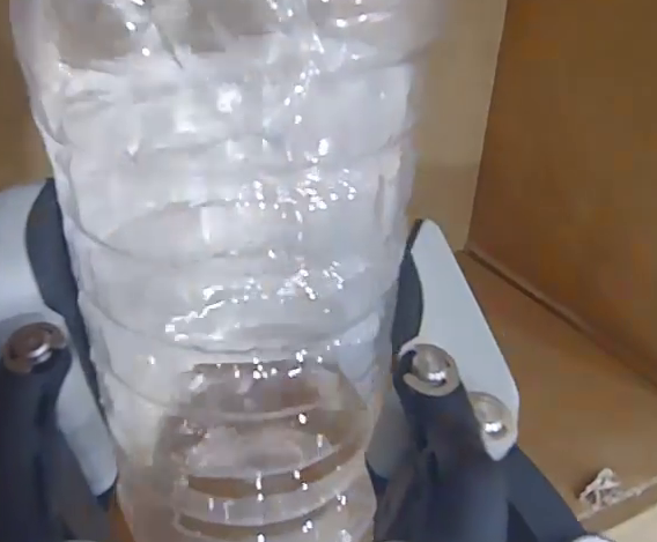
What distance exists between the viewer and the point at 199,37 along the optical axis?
0.230ft

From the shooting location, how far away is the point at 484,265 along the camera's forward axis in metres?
0.32

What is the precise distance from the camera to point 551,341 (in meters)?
0.26

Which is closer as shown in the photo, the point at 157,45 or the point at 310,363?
the point at 157,45

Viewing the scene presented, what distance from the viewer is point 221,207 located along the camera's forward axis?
0.08 m

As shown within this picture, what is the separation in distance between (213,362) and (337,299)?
0.96 inches

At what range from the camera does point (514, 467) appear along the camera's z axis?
0.292 ft

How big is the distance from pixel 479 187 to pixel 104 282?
251 mm

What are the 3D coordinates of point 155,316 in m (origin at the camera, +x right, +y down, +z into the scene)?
(-0.029, 0.008, 0.092)

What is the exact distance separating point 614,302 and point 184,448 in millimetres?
209

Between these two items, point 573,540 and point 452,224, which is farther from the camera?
point 452,224

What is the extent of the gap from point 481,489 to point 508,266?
237mm

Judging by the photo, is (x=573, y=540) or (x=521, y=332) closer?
(x=573, y=540)

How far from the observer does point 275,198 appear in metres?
0.08

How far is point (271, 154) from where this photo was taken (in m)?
0.08

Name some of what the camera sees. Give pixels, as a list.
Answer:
- clear plastic bottle (229, 76)

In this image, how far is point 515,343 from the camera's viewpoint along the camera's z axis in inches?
10.29

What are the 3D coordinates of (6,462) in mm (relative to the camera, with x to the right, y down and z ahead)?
(-44, 27, 71)
